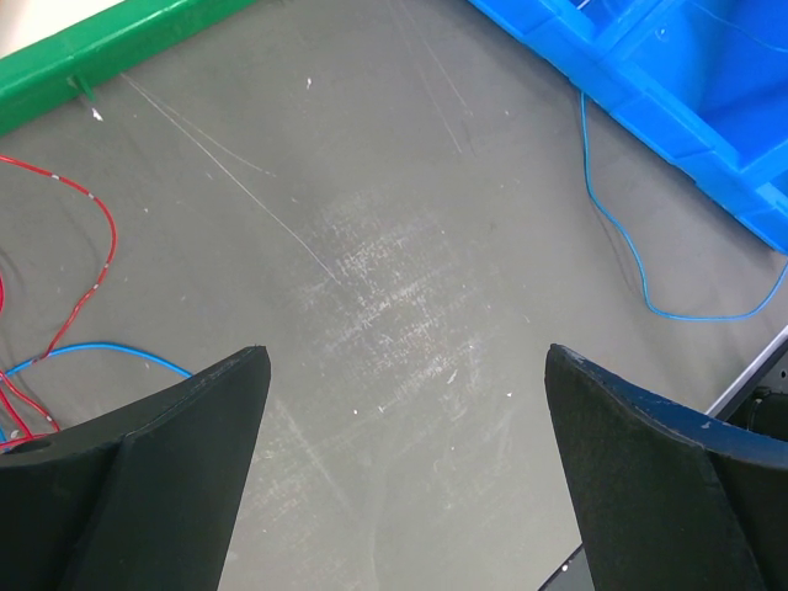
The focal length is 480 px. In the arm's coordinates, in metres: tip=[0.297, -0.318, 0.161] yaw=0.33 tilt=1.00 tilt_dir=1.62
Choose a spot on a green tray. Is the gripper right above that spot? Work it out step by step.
Green tray: at (58, 68)
Going straight down, the gripper lands at: (308, 346)
Gap right in the picture ≈ -0.113 m
Gap up in the picture ≈ 0.109 m
Picture right, in the arm's axes = (cos(yaw), sin(yaw)) = (cos(0.33), sin(0.33)) = (0.946, 0.324)
Picture up, in the arm's axes = (-sin(yaw), cos(yaw)) = (-0.324, 0.946)
Move = gap right · picture right + gap up · picture up = -0.113 · (0.946, 0.324) + 0.109 · (-0.324, 0.946) = (-0.142, 0.067) m
Target = tip + move = (0.297, -0.318) + (-0.142, 0.067) = (0.155, -0.251) m
Distance to move = √((-0.142)² + 0.067²) = 0.157 m
Lined up (within 0.02 m)? 0.157 ≥ 0.02, so no
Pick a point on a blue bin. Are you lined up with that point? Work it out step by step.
Blue bin: at (691, 73)
Going straight down, the gripper lands at: (308, 346)
Gap right in the picture ≈ 0.321 m
Gap up in the picture ≈ 0.228 m
Picture right, in the arm's axes = (cos(yaw), sin(yaw)) = (cos(0.33), sin(0.33)) = (0.946, 0.324)
Picture up, in the arm's axes = (-sin(yaw), cos(yaw)) = (-0.324, 0.946)
Move = gap right · picture right + gap up · picture up = 0.321 · (0.946, 0.324) + 0.228 · (-0.324, 0.946) = (0.230, 0.320) m
Target = tip + move = (0.297, -0.318) + (0.230, 0.320) = (0.527, 0.002) m
Distance to move = √(0.230² + 0.320²) = 0.394 m
Lined up (within 0.02 m)? 0.394 ≥ 0.02, so no
